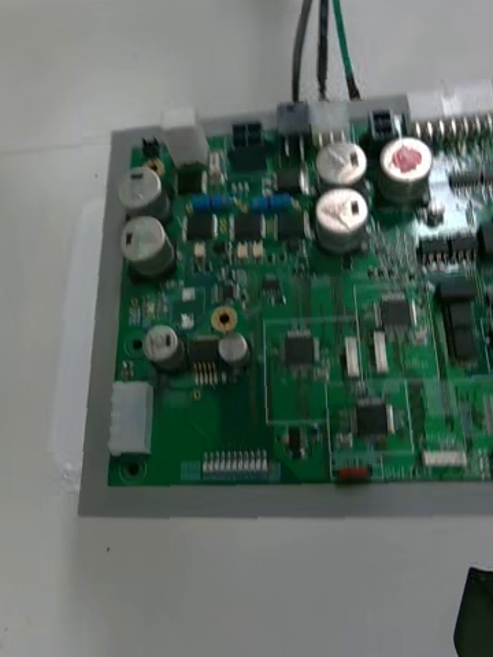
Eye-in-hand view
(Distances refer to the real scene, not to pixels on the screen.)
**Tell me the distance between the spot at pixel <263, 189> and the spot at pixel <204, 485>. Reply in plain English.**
Around 11.3 centimeters.

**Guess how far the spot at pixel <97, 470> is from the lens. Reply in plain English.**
Looks like 18.6 centimeters.

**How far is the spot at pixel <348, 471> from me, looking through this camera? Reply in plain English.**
Depth: 17.0 centimeters.

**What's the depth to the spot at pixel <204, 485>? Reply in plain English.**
Looks like 18.0 centimeters.

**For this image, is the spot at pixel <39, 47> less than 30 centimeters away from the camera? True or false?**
False.

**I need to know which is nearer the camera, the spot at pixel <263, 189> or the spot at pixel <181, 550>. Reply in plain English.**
The spot at pixel <263, 189>.

